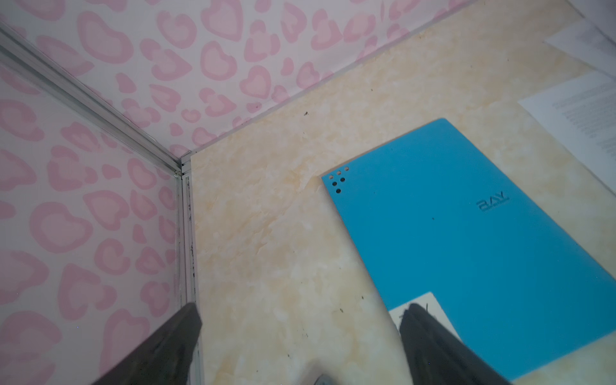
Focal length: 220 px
measured depth of the spot at <391, 222>	32.2 cm
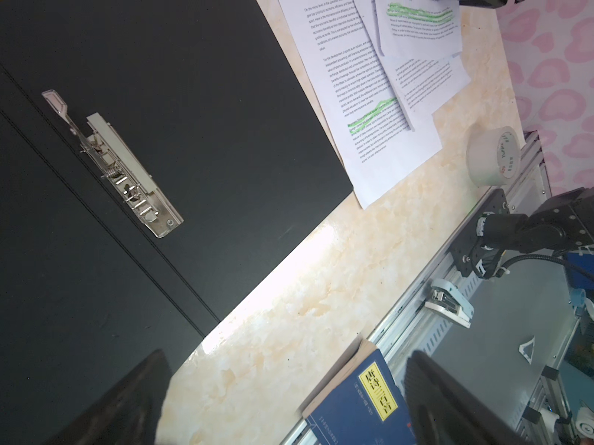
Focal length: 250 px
measured depth of the spot at <95, 288>	21.2 cm
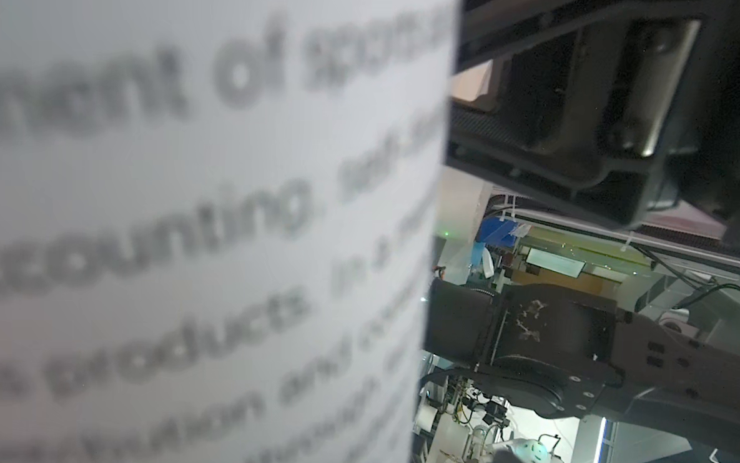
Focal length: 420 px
measured depth of the spot at <732, 71>	11.4 cm
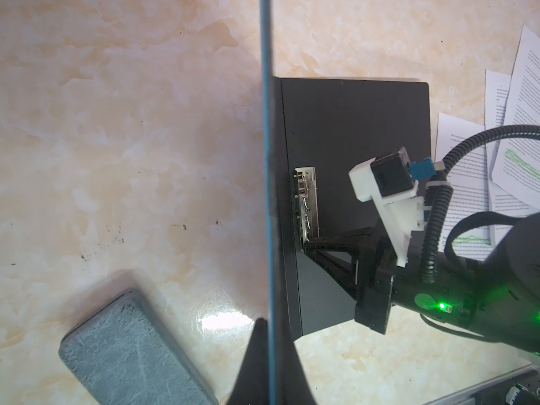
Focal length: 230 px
measured depth of the spot at <160, 240>	24.0 cm
